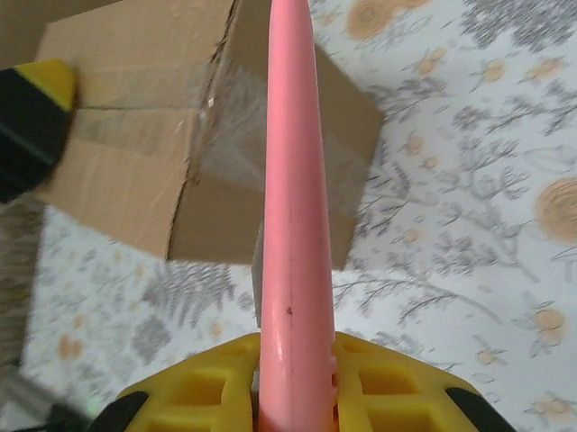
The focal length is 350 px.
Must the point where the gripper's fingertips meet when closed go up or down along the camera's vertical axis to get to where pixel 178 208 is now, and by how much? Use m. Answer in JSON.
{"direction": "up", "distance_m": 0.039}

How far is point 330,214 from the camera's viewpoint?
9.92 inches

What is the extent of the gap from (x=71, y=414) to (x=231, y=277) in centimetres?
35.3

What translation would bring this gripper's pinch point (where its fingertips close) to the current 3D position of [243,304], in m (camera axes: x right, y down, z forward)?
(-0.046, 0.049, 0.243)

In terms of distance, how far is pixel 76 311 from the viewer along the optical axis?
1.728 feet

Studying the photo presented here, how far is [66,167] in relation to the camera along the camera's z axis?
22.6 cm

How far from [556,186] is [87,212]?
0.275 meters

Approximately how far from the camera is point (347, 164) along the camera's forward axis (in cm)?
25.1

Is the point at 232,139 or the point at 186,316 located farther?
the point at 186,316

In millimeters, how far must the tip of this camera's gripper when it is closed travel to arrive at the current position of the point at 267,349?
31

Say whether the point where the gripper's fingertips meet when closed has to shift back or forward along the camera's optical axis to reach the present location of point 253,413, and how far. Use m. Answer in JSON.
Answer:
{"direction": "back", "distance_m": 0.027}

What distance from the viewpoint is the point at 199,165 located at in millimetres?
151

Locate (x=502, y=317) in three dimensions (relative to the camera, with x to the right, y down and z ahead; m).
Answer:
(0.130, 0.063, 0.215)

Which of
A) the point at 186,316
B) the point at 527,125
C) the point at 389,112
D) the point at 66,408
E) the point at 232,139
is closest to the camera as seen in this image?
the point at 232,139

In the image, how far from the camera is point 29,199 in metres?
0.688

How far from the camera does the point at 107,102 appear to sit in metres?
0.203

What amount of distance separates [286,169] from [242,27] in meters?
0.109

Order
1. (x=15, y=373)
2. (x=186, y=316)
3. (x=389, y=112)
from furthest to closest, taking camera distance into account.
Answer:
(x=15, y=373) > (x=186, y=316) > (x=389, y=112)

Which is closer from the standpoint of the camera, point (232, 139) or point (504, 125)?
point (232, 139)

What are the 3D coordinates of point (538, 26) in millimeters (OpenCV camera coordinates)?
(161, -123, 226)

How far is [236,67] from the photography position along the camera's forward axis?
0.153 m

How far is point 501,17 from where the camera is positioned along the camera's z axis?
0.240 m

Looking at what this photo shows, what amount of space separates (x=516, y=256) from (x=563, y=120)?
8.8cm

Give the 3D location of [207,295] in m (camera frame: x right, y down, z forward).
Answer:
(-0.087, 0.083, 0.367)

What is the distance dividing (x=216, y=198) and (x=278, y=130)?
0.311ft

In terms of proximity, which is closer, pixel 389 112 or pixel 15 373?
pixel 389 112

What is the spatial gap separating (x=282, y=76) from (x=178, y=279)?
360mm
